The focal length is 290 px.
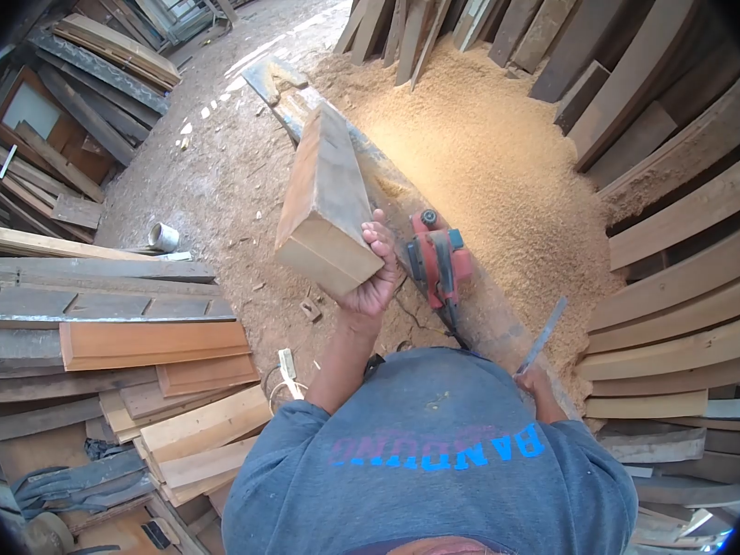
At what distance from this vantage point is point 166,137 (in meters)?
2.008

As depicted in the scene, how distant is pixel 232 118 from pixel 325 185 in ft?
7.420

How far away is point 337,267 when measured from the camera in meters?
0.332

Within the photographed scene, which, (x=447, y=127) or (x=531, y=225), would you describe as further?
(x=447, y=127)

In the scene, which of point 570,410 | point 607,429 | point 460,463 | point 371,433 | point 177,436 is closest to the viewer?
point 460,463

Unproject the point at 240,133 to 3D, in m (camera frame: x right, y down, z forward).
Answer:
(-1.006, -1.122, 1.852)

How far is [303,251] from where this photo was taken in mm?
315

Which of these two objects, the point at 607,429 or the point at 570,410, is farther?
the point at 607,429

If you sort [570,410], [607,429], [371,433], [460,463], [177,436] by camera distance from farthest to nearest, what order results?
[607,429], [177,436], [570,410], [371,433], [460,463]

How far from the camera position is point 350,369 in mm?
403

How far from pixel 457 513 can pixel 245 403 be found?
1.343m

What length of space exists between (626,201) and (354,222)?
90.4 cm

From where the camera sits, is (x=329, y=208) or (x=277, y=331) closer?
(x=329, y=208)

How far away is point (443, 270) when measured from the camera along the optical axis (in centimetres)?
64.3

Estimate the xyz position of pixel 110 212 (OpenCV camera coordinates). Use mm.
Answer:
(-2632, -678, 1935)

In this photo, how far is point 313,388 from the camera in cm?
41.5

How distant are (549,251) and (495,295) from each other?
1.017 feet

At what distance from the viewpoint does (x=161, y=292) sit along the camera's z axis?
1.148 metres

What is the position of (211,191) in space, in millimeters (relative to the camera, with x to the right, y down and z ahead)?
(-1124, -613, 1736)

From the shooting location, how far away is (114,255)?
3.260 ft

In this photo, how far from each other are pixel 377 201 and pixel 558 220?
61.3 centimetres

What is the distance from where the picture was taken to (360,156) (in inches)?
33.57

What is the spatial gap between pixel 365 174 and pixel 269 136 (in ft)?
4.511
